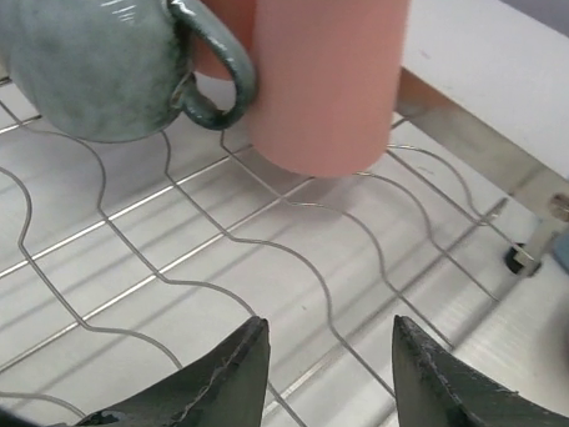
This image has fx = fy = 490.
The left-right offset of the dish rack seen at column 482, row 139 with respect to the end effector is 0.083 meters right.
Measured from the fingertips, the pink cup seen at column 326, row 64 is 0.130 meters away.
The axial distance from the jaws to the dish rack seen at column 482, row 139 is 0.155 meters.
